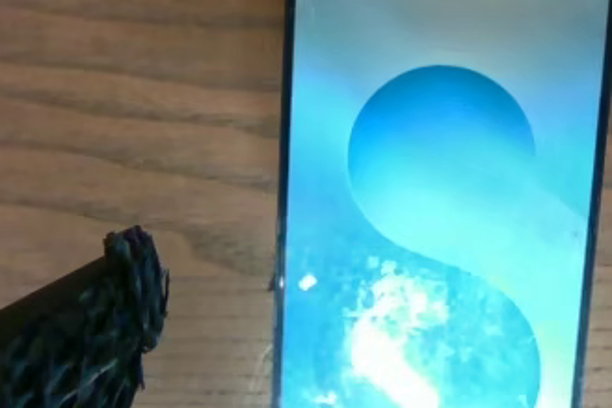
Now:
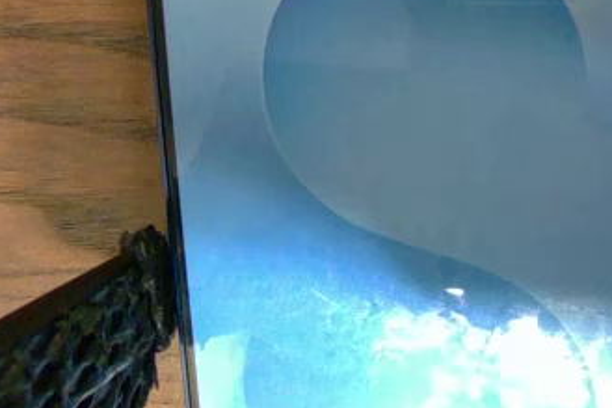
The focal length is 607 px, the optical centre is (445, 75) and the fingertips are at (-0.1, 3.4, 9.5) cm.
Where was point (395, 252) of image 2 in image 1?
[420, 260]
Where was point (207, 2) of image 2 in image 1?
[318, 104]
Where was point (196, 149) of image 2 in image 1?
[301, 194]
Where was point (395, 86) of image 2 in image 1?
[427, 160]
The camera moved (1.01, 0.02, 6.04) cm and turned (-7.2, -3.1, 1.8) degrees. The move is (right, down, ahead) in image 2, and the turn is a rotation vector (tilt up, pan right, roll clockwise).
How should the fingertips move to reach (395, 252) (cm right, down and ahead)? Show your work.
Same point in image 1: (420, 260)
Lens distortion: small
Without the rotation = (420, 260) rotated by (7.2, 3.1, -1.8) degrees = (458, 179)
Disparity in y = 179 - 252 = -73 px
Pixels from centre = 179 - 75 = 104 px
Depth = (focal length * move down - pixels from centre * move ahead) / disparity = (607 * 0.02 - 104 * 6.04) / (-73) = (12.14 - 628.16) / (-73) = -616.02 / (-73) = 8.4 cm
Right of the camera = (x - centre x) * depth / focal length = (395 - 445) * 8.4 / 607 = -0.7 cm
Down from the camera = (y - centre y) * depth / focal length = (252 - 75) * 8.4 / 607 = 2.4 cm
Offset = (right, down, depth) - fingertips = (-0.7, 2.4, 8.4) - (-0.1, 3.4, 9.5) = (-0.6, -1.0, -1.1) cm
Would the fingertips close on that exact spot? maybe
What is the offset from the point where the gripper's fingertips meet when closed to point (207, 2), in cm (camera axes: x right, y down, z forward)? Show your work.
Same point in image 1: (318, 104)
Lens distortion: small
Without the rotation = (318, 104) rotated by (7.2, 3.1, -1.8) degrees = (352, 31)
Disparity in x = 352 - 207 = 145 px
Pixels from centre = 352 - 445 = -93 px
Depth = (focal length * move right - pixels from centre * move ahead) / disparity = (607 * 1.01 - (-93) * 6.04) / 145 = (613.07 - (-561.72)) / 145 = 1174.79 / 145 = 8.1 cm
Right of the camera = (x - centre x) * depth / focal length = (207 - 445) * 8.1 / 607 = -3.2 cm
Down from the camera = (y - centre y) * depth / focal length = (2 - 75) * 8.1 / 607 = -1.0 cm
Offset = (right, down, depth) - fingertips = (-3.2, -1.0, 8.1) - (-0.1, 3.4, 9.5) = (-3.1, -4.4, -1.4) cm
Would the fingertips close on that exact spot? no
